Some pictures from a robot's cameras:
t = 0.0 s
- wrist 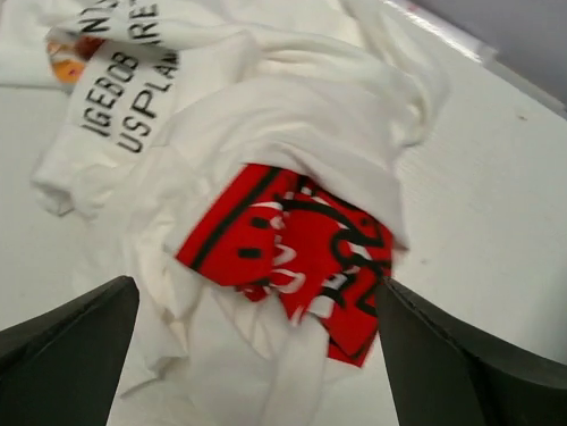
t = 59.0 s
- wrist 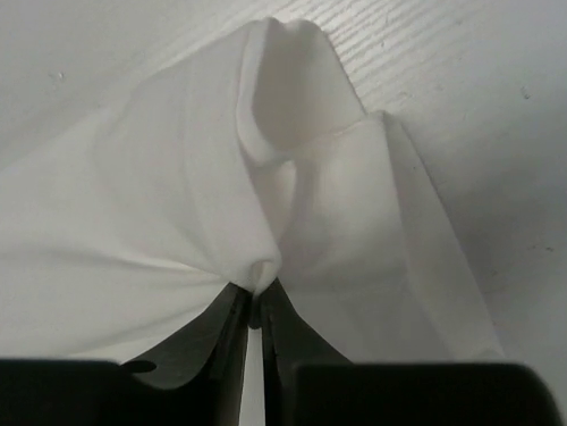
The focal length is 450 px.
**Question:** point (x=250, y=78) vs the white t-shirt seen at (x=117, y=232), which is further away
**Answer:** white t-shirt seen at (x=117, y=232)

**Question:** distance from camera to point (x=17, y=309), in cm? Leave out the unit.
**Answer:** 24.0

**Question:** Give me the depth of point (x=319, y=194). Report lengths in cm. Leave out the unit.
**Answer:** 18.3

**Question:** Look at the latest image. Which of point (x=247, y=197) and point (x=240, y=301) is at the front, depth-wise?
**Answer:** point (x=240, y=301)

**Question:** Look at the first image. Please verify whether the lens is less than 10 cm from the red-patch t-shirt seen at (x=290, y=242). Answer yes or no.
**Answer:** No.

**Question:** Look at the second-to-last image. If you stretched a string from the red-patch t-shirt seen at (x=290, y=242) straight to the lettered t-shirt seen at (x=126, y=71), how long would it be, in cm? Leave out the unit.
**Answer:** 20.0

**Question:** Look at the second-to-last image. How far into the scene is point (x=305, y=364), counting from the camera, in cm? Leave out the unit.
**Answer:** 33.2

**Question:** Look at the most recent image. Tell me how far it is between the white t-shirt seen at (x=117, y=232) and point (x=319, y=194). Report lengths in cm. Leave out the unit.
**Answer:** 9.9

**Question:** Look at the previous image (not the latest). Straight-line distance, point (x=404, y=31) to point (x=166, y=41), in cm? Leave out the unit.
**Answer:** 20.4

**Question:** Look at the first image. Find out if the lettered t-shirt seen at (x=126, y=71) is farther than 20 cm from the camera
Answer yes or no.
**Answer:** Yes.

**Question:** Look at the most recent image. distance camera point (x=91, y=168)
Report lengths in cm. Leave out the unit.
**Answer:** 20.7

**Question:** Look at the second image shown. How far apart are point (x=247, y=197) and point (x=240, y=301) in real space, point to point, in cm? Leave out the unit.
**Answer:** 7.0

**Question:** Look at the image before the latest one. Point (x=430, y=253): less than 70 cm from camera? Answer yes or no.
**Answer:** Yes.

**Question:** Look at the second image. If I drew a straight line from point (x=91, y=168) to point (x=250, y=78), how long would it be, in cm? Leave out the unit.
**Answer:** 8.8

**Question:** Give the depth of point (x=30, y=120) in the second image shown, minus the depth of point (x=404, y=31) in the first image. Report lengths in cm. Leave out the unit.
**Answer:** -18.2

